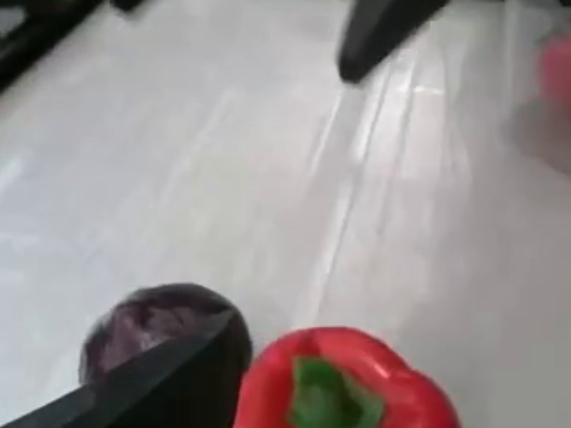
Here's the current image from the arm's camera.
The camera is separated from the surface at x=65, y=383 by 27.1 centimeters.
The surface at x=140, y=366 lies at roughly 8.3 centimeters from the camera.
Of the surface at x=469, y=279 and the surface at x=4, y=0, the one in front from the camera's view is the surface at x=469, y=279.
The actual distance between the surface at x=138, y=141 and the surface at x=328, y=80 is close to 13.9 centimeters.
Of the pair the surface at x=298, y=387 and the surface at x=328, y=80, the one farther out is the surface at x=328, y=80.
Judging by eye, the surface at x=138, y=141 is 39.2 centimeters from the camera.
From the surface at x=4, y=0 to the surface at x=140, y=366 it is 50.3 centimeters.
